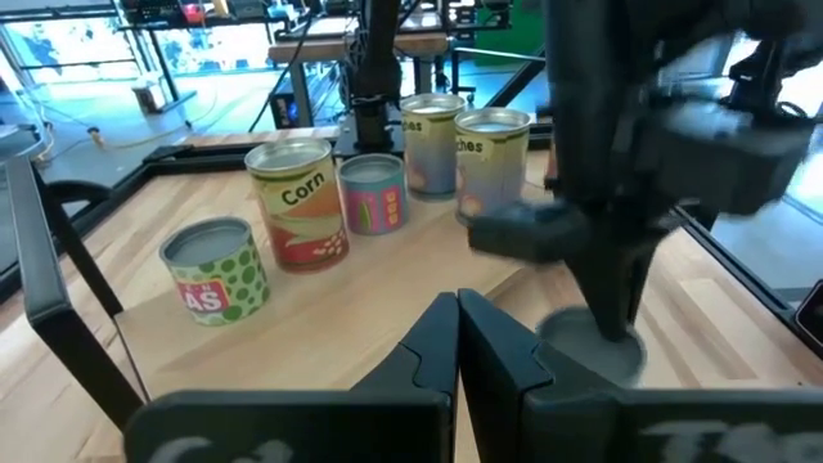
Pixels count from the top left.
Prompt: If the image is cropped to the columns between its left edge and the orange can @ (289, 165)'s center, is the silvery-topped can @ (430, 109)'s center inside the crop?
Response: no

Prompt: A horizontal scan of the image sees the orange can @ (289, 165) before the silvery-topped can @ (430, 109). At which edge, left or right, does the scan finish?
Response: right

